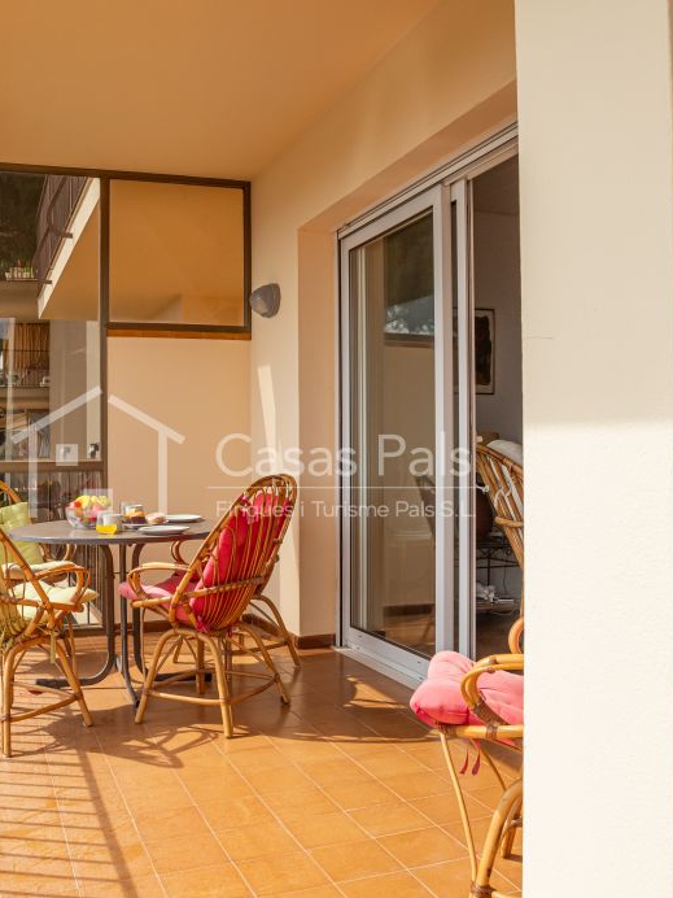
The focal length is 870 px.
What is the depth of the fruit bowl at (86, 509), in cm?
413.3
